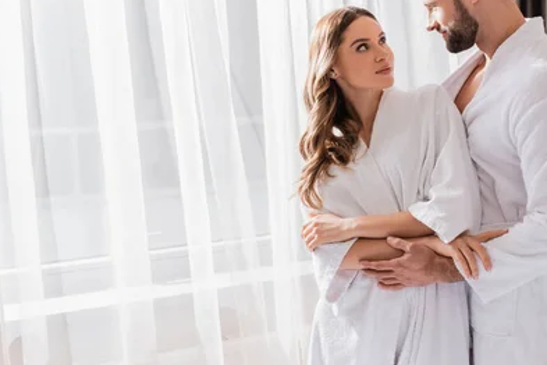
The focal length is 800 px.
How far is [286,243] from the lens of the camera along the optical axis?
2.32 metres

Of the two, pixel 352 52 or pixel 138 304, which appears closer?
pixel 352 52

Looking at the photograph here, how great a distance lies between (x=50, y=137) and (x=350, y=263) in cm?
88

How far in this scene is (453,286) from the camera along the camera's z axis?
5.57 feet

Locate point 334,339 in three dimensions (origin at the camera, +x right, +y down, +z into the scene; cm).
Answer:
(14, 35, 177)

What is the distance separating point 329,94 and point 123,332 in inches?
34.3

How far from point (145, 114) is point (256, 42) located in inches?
15.2

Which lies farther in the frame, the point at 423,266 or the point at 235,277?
the point at 235,277

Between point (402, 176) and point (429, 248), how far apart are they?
0.17m

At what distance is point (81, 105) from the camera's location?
211cm

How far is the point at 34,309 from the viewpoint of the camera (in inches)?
81.4

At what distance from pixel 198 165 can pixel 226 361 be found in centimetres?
58

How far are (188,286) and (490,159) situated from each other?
3.12 ft

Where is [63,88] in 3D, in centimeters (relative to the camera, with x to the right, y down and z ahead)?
(-55, -25, 209)

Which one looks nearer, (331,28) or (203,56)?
(331,28)

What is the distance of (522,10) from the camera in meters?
2.57

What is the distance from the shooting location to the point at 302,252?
238cm

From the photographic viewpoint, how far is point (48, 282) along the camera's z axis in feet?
6.89

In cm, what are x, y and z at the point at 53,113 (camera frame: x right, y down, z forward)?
(-57, -18, 209)

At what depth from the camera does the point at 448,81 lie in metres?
1.94

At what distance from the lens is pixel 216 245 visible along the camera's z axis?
7.50ft
